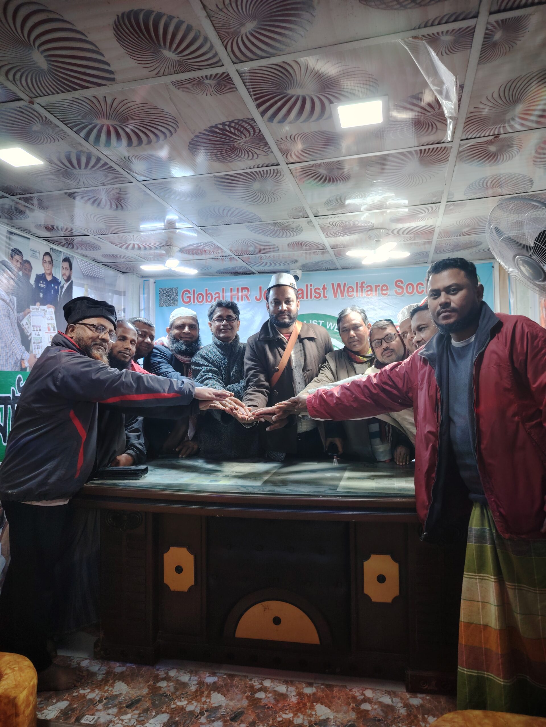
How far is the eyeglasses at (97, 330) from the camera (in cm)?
205.5
